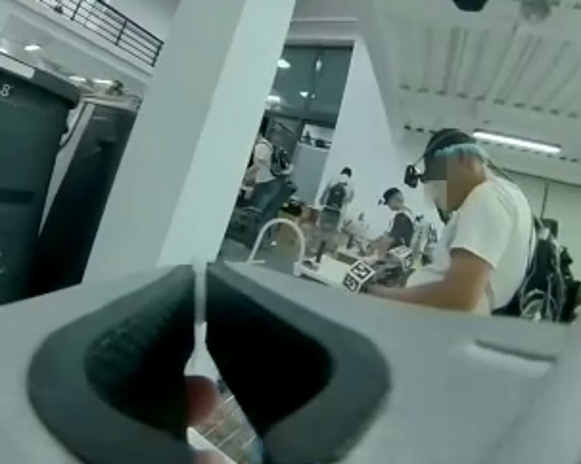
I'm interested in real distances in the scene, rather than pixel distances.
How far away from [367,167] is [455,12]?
142.35 inches

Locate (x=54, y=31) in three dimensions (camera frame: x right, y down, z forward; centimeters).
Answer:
(-343.7, -281.8, 261.6)

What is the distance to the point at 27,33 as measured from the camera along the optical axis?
2.304m

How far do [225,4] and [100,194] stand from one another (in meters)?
0.740

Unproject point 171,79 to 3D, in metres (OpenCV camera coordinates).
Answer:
(-0.266, -0.346, 0.565)

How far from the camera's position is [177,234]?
1.954 ft

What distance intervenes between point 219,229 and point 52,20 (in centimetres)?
471.9

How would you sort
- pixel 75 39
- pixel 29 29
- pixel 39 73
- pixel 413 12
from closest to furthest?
1. pixel 39 73
2. pixel 413 12
3. pixel 29 29
4. pixel 75 39

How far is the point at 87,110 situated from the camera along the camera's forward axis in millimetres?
871

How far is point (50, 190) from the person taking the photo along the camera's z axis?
96.1 centimetres

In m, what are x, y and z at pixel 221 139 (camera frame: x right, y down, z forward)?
(-0.145, -0.199, 0.598)

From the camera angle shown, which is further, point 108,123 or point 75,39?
point 75,39

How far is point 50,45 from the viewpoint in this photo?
2.682m

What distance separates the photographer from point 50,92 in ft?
1.550

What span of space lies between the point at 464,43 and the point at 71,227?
3318mm

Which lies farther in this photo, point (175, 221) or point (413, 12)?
point (413, 12)

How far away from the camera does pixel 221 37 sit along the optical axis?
513 millimetres

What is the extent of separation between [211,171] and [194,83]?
202mm

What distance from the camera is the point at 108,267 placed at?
0.643 m

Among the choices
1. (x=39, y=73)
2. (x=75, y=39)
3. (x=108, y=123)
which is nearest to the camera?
(x=39, y=73)

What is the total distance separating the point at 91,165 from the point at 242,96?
66.4 cm

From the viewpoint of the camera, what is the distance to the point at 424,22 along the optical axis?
2.011 meters

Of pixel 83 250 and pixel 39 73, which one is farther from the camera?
pixel 83 250
